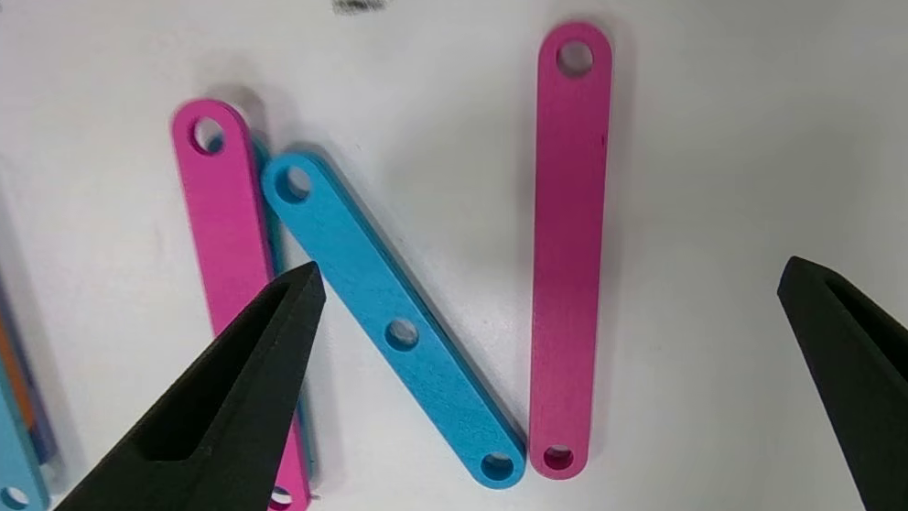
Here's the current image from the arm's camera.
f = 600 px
length of the pink bar near column 571, row 95 (cm) ... 12.6
the pink bar near column 571, row 95 breadth (cm) ... 1.7
distance camera to the pink bar near column 571, row 95 (cm) ... 14.6
